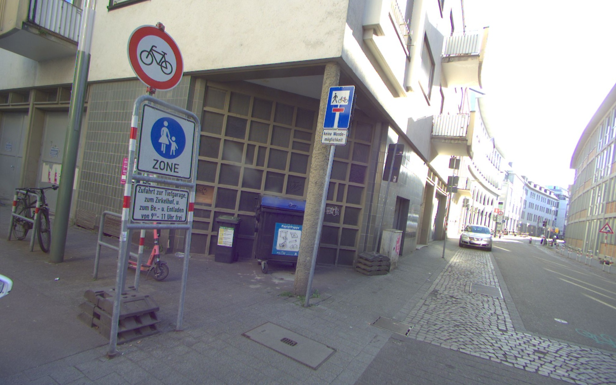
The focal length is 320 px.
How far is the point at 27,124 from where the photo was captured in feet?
33.4

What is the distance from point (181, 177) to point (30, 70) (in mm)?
10938

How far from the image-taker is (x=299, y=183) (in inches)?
289

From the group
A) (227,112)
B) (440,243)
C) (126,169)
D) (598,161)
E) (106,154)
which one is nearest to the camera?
(227,112)

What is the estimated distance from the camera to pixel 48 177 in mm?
10152

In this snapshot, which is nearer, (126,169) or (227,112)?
(227,112)

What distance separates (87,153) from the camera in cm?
826

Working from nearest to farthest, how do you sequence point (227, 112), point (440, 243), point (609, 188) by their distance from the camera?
point (227, 112), point (440, 243), point (609, 188)

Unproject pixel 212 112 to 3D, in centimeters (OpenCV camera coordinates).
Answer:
(-205, -180, 671)

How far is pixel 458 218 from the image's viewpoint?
33.1 metres

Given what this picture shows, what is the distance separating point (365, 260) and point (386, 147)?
271cm

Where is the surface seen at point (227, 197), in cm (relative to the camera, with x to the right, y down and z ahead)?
(-179, -8, 693)

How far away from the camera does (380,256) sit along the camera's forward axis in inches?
294

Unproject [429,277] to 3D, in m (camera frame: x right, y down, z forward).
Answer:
(3.12, 1.92, 8.26)

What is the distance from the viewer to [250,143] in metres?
6.95

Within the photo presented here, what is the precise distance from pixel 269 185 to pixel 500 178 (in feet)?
234

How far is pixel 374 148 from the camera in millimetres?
7749

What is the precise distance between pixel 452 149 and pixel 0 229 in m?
14.5

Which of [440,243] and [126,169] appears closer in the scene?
[126,169]

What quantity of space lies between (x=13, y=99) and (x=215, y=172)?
31.9ft

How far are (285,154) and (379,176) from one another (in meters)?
2.41

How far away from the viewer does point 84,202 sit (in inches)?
323
